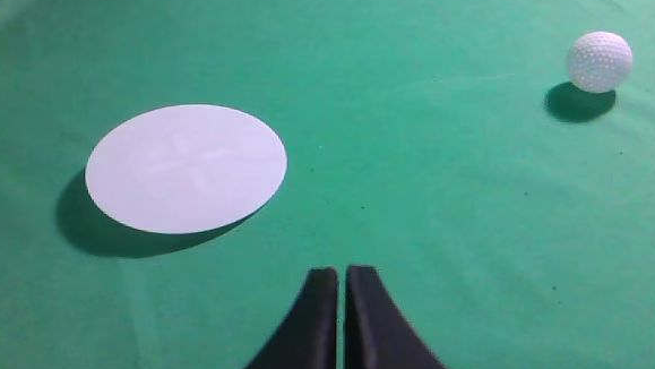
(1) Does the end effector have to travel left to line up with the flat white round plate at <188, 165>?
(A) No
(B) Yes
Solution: B
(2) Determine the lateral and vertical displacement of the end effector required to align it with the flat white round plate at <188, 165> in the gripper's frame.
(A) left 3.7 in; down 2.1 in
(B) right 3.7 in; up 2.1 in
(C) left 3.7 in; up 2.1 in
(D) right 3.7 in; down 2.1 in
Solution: A
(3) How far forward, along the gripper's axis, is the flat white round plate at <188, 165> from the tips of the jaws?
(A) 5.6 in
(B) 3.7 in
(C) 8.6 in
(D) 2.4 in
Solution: C
